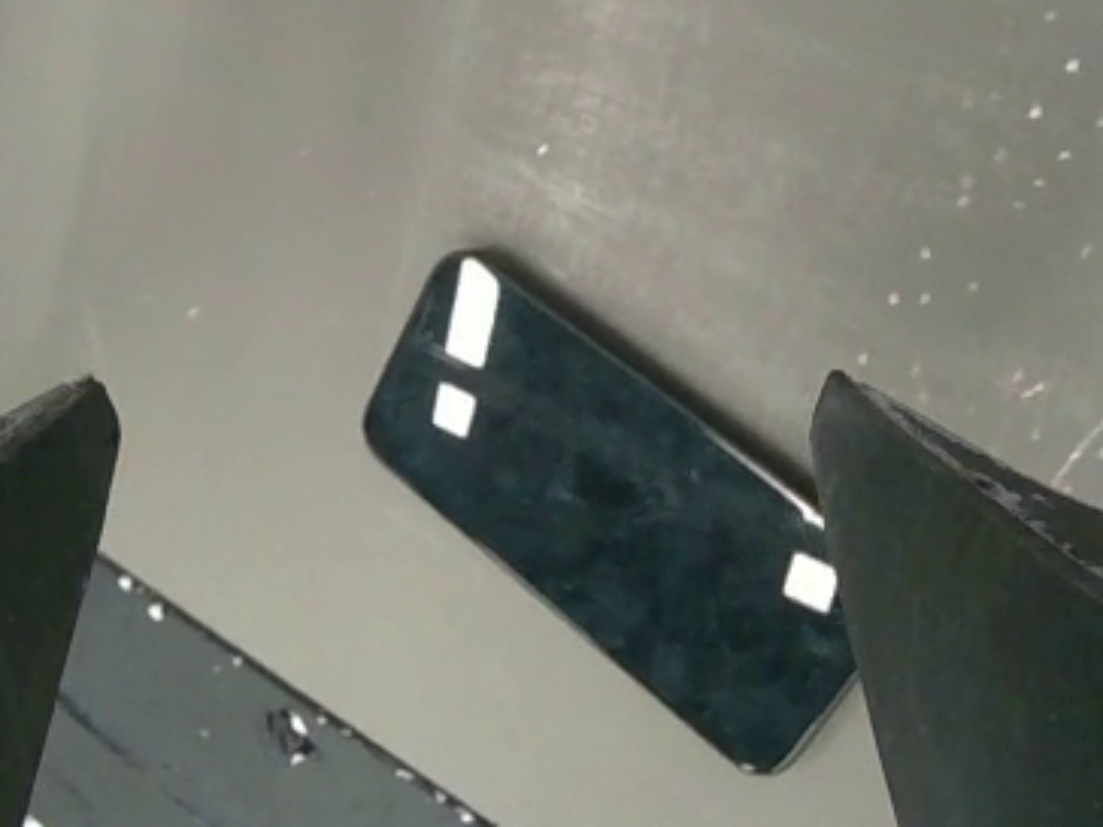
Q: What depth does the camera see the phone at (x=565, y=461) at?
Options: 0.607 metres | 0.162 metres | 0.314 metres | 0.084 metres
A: 0.314 metres
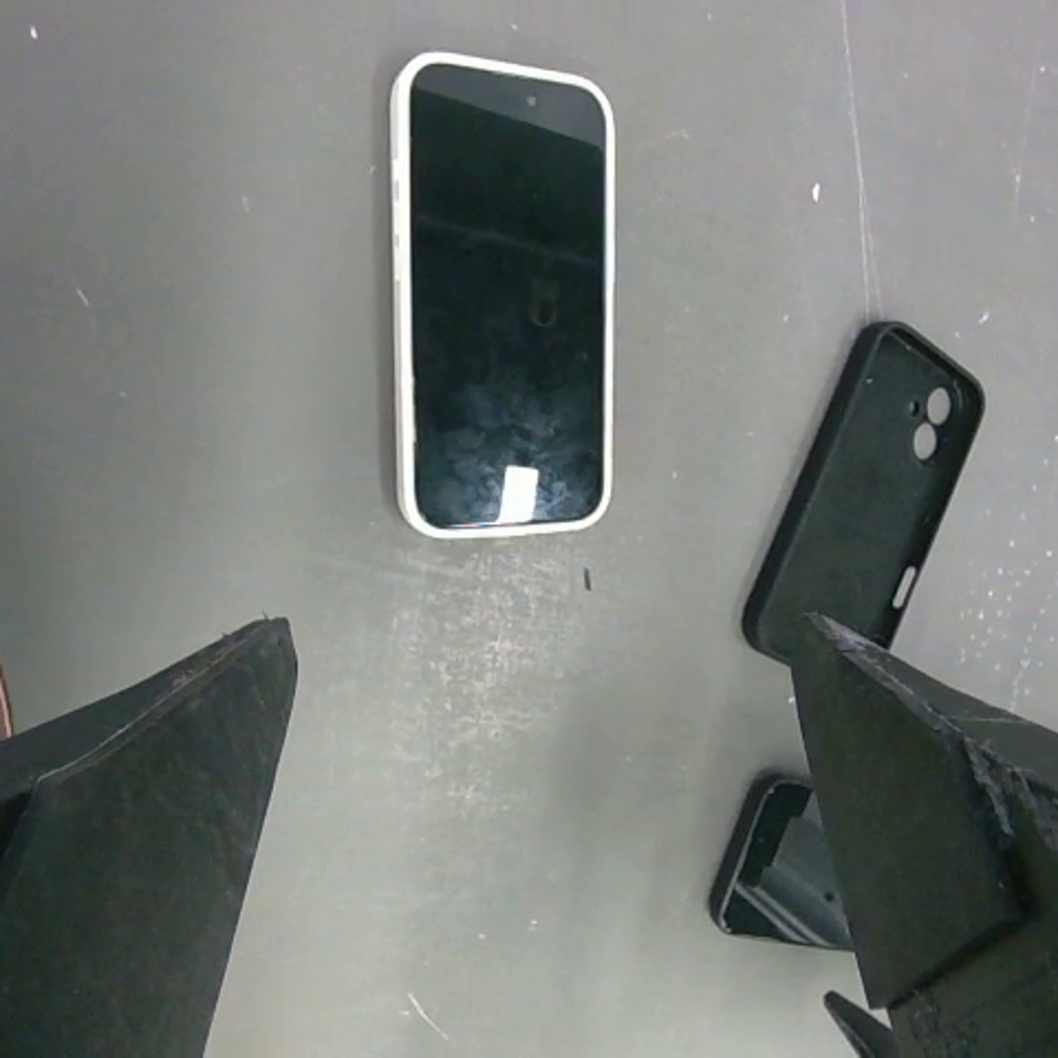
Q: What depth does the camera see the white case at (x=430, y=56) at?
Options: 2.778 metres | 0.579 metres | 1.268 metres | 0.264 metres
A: 0.264 metres
